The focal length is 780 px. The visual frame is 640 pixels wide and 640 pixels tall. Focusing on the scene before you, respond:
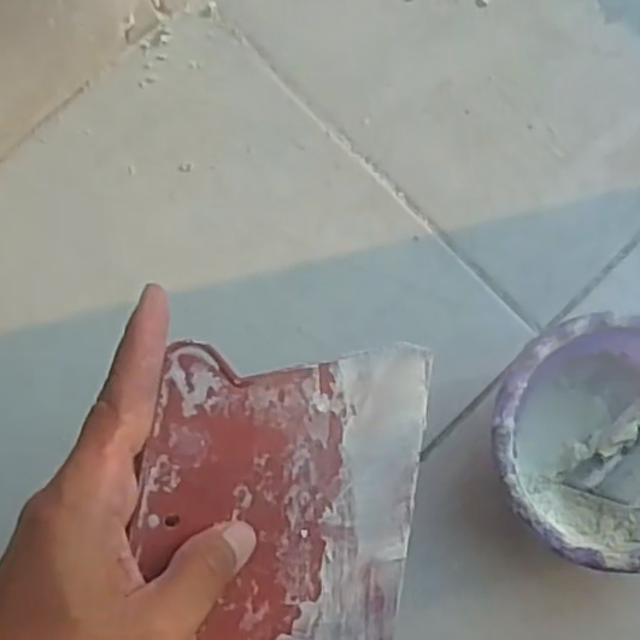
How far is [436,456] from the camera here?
0.434m

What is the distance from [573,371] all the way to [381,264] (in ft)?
0.412

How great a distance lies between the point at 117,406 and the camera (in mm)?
281

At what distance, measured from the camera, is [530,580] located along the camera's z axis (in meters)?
0.418

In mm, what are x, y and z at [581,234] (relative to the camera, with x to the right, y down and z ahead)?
(156, -50, 454)

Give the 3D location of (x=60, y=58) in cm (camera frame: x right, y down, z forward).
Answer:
(-13.9, -14.2, 45.8)

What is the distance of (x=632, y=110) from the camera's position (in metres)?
0.468

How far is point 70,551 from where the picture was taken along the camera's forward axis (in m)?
0.255

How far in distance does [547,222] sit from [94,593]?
326 mm

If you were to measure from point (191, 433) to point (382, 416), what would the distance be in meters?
0.086

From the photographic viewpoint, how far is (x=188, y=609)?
0.860 feet

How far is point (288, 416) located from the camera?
0.324 meters

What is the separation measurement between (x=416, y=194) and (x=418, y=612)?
0.240 meters

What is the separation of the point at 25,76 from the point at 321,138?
0.162 metres

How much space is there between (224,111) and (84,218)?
0.104 meters

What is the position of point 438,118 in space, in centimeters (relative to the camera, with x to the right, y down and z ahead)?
(7.3, -11.9, 47.6)

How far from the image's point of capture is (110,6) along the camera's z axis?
1.478ft

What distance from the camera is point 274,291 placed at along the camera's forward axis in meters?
0.453
